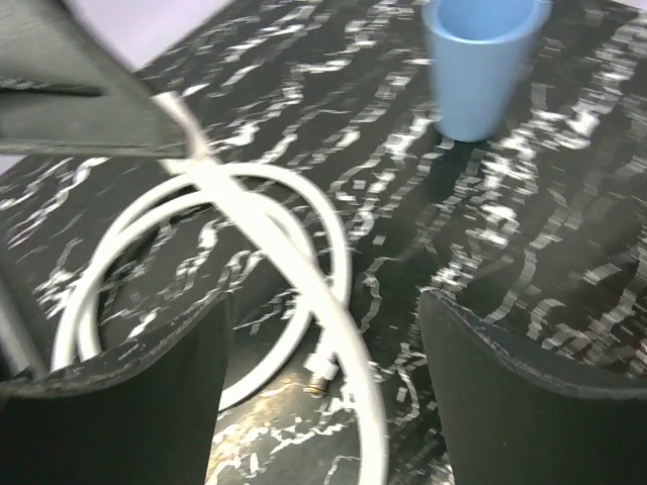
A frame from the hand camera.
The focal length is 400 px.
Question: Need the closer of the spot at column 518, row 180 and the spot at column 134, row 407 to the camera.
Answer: spot at column 134, row 407

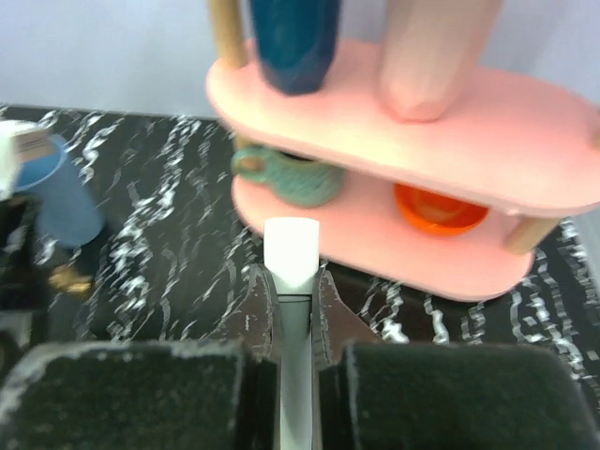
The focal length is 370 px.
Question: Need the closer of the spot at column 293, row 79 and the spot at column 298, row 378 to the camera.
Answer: spot at column 298, row 378

